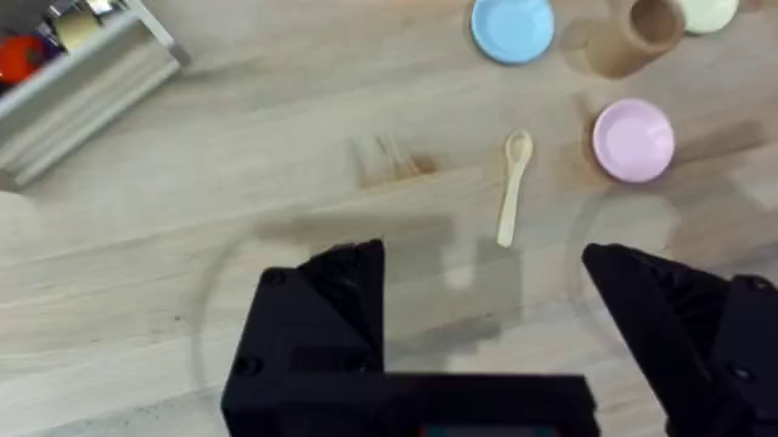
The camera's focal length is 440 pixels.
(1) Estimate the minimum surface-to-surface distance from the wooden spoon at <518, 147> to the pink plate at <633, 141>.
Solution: roughly 5.5 cm
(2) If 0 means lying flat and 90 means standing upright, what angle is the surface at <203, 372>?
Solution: roughly 0 deg
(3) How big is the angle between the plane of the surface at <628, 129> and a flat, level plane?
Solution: roughly 2 deg
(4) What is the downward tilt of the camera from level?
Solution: roughly 82 deg
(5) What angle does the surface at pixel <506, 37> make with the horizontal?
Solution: roughly 3 deg
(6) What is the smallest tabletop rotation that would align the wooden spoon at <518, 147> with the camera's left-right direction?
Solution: roughly 75 deg
